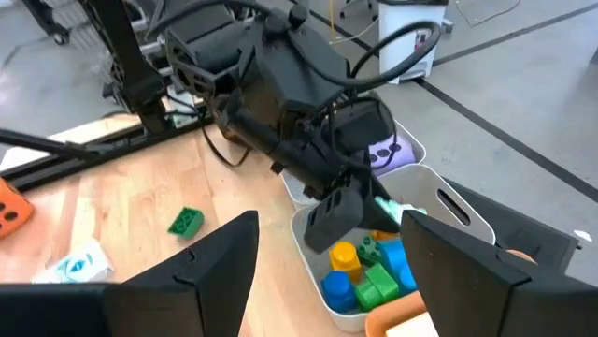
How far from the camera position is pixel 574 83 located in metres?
1.898

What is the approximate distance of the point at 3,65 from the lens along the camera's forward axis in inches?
132.24

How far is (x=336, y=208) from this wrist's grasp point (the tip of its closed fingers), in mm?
124

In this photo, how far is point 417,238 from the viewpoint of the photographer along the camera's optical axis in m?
0.092

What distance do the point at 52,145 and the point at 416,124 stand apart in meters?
1.752

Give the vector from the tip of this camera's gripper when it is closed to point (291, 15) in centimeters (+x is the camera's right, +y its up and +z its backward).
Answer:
(-1.6, 12.5, -9.8)

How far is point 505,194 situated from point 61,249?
1.639 meters

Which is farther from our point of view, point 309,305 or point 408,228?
point 309,305

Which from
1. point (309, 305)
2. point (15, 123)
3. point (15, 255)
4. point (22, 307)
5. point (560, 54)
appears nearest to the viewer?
point (22, 307)

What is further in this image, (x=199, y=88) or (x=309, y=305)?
(x=309, y=305)

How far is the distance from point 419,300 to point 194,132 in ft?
1.750

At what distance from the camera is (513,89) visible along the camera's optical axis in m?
1.952

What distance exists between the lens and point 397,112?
1.944 meters

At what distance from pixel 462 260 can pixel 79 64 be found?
13.394 feet

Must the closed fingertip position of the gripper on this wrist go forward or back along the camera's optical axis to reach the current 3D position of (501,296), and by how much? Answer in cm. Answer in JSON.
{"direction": "back", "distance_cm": 5.0}

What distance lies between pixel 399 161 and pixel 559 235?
629mm

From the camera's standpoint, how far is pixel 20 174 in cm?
60.4

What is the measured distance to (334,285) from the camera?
32.2 cm

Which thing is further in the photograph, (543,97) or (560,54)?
(560,54)

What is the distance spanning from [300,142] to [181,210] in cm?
28.2

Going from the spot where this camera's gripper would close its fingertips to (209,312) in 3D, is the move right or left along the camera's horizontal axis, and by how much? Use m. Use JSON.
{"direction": "left", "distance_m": 0.030}

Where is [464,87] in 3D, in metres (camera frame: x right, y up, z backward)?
(1.119, 0.563, -2.037)

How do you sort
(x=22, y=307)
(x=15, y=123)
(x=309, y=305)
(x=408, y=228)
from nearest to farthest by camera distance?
(x=22, y=307)
(x=408, y=228)
(x=309, y=305)
(x=15, y=123)

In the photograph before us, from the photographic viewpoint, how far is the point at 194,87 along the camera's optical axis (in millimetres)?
266

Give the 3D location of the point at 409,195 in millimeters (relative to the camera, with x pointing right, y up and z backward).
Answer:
(153, -34, -421)

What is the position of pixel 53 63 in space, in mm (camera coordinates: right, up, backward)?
(-2711, 1177, -3276)

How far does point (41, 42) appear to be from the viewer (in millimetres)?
3775
